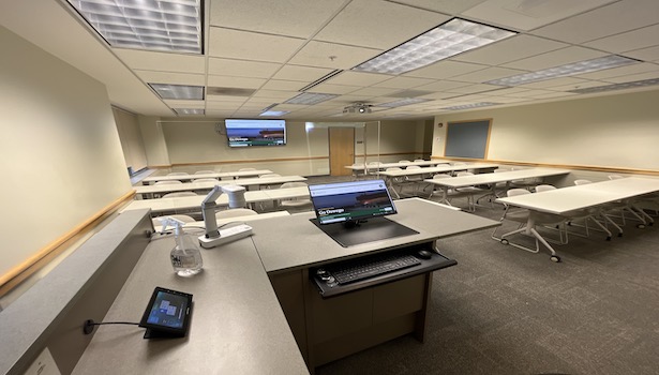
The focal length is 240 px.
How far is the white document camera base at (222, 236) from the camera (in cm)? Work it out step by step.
Opposite edges: (199, 243), (252, 228)
Physical size ≈ 33.8 cm
Apparent size = sqrt((252 - 199)^2 + (243 - 228)^2) = 55 px
Depth = focal length * physical size / apparent size = 240 * 33.8 / 55 = 147.5 cm
